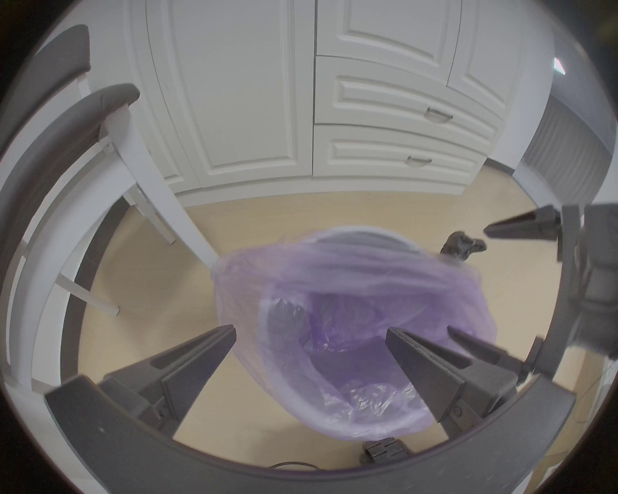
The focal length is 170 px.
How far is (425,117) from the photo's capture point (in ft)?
1.211

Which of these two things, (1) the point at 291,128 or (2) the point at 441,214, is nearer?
(1) the point at 291,128

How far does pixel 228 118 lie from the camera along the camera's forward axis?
35.5 cm

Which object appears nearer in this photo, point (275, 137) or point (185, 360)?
point (185, 360)

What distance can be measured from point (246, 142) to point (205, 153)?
139 mm

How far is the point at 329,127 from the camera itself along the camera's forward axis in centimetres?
41.4

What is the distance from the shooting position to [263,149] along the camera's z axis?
0.453 m

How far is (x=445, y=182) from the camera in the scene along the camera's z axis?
0.600 meters

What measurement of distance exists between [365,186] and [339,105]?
32.2cm

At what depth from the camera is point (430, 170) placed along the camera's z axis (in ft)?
1.779

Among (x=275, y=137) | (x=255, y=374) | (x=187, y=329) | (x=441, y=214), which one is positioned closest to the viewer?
(x=255, y=374)

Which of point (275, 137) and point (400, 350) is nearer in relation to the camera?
point (400, 350)

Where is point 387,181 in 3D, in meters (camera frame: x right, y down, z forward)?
(0.309, -0.263, 0.594)

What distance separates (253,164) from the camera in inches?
19.39

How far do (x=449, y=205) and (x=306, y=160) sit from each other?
0.677 metres

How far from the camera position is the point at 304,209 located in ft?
1.890

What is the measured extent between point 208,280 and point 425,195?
0.904m

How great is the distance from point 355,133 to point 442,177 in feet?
1.525

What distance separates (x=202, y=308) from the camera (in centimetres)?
37.4

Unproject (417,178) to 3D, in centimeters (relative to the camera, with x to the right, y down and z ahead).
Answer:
(45.1, -28.6, 58.7)

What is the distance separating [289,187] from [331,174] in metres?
0.158

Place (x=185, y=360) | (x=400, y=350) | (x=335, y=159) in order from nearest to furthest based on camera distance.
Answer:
(x=185, y=360) < (x=400, y=350) < (x=335, y=159)

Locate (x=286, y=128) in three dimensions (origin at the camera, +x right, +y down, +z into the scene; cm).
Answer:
(-6.1, -33.6, 40.7)
